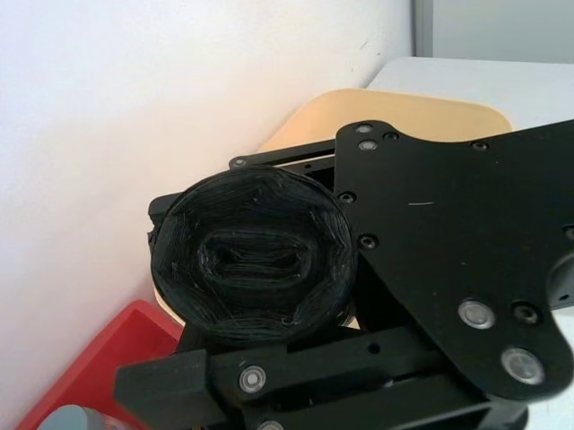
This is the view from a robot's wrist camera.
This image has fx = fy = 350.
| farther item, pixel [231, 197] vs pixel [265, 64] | pixel [265, 64] |
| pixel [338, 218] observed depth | 0.09 meters |
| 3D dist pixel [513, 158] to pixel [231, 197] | 0.09 meters |
